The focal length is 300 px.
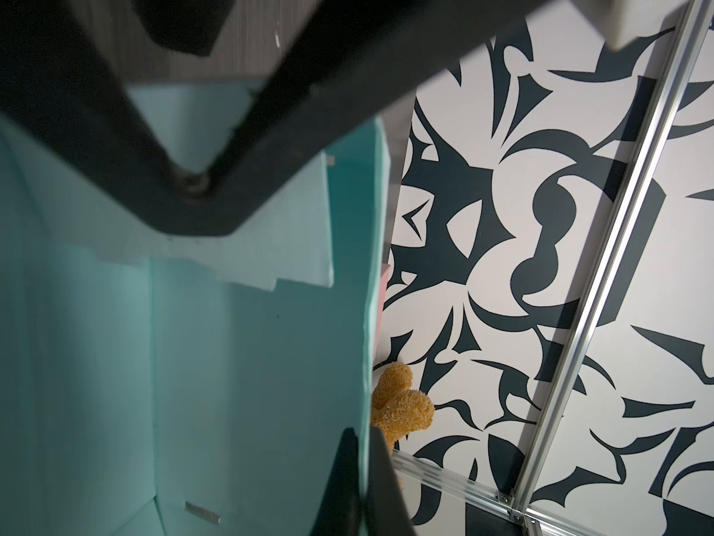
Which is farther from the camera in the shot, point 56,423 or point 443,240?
point 443,240

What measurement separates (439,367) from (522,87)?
0.596 metres

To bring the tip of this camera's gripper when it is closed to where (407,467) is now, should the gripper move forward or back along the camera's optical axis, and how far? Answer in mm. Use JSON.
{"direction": "back", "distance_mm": 21}

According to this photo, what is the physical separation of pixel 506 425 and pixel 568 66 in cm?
73.6

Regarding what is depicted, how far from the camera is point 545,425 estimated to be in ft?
2.244

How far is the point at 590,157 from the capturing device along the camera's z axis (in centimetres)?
56.8

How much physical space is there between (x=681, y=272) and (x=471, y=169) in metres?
0.441

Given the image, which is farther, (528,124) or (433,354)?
(433,354)

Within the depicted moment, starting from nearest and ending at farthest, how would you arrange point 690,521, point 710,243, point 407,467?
point 407,467 → point 710,243 → point 690,521

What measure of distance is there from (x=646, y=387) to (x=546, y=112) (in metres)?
0.576

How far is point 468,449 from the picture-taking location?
2.528 ft

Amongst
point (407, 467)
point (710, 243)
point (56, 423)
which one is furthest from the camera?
point (710, 243)

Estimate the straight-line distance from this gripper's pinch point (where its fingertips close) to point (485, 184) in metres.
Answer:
0.634

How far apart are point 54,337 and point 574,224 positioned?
74.3 centimetres

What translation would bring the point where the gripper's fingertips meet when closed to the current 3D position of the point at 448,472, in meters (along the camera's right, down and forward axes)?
(0.245, 0.463, 0.703)

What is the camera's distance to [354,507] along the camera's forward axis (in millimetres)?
64

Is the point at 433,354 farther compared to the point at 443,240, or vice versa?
the point at 433,354

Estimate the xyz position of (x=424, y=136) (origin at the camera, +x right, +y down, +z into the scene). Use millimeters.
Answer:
(145, -262, 638)

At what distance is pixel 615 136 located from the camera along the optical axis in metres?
0.551

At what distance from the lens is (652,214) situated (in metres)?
0.554

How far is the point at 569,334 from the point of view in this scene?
2.098ft

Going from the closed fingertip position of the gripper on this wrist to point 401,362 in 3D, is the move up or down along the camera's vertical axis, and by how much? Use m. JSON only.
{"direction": "down", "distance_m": 0.172}

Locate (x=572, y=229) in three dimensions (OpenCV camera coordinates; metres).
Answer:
(0.442, -0.072, 0.600)

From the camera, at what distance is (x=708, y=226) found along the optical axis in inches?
21.13

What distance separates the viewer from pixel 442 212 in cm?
66.1

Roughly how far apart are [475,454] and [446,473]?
95mm

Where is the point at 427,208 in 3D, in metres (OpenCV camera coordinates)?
(0.158, -0.124, 0.667)
